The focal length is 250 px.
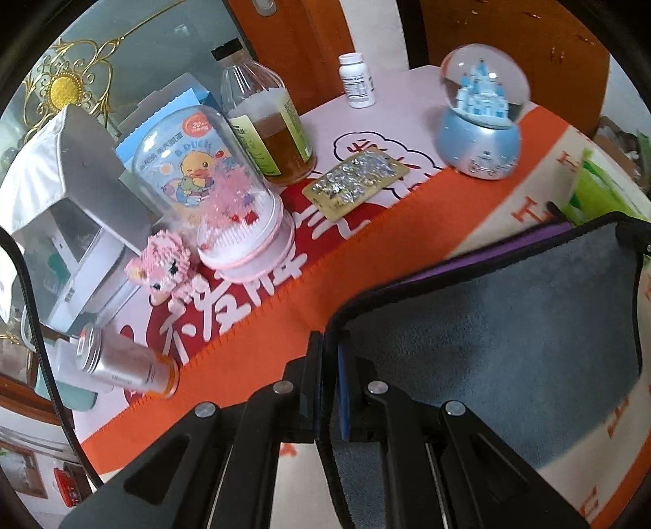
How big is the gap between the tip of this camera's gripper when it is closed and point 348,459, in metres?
0.090

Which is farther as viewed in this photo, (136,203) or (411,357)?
(136,203)

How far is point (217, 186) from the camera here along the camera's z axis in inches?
8.03

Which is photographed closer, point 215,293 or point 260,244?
point 260,244

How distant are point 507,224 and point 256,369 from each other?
0.285 m

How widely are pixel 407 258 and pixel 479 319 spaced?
85 millimetres

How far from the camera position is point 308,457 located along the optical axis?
164mm

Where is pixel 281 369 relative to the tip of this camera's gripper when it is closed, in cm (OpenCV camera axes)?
(-3.6, 4.7, 7.4)

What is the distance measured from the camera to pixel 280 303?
0.234 metres

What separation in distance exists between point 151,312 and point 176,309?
69 millimetres

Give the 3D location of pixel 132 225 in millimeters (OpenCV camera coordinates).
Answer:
(-271, -71, 273)

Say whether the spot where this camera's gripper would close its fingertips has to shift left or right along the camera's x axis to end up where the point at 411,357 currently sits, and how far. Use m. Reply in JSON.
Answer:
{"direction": "right", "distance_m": 0.062}

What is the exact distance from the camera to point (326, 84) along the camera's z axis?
1.314ft

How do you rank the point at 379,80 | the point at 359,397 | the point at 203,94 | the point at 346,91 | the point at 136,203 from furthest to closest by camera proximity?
the point at 379,80
the point at 346,91
the point at 136,203
the point at 203,94
the point at 359,397

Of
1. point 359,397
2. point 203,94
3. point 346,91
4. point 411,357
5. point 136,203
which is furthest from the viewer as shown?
point 346,91

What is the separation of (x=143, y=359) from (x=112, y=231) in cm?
17.2

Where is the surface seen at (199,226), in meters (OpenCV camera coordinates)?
(-0.120, -0.048, 0.218)

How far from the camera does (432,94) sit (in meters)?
0.348

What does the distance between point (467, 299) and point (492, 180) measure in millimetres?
164

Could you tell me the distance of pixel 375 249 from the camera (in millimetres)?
232

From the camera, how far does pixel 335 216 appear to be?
261mm

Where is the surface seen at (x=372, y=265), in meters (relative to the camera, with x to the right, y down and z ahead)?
(0.044, -0.010, 0.226)

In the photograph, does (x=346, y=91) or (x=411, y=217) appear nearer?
(x=411, y=217)

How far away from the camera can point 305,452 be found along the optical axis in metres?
0.166

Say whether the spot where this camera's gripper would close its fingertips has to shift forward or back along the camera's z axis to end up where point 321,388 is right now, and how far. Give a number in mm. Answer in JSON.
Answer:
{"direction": "back", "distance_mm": 48}

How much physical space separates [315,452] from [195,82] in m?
0.383

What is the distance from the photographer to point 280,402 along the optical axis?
0.234 feet
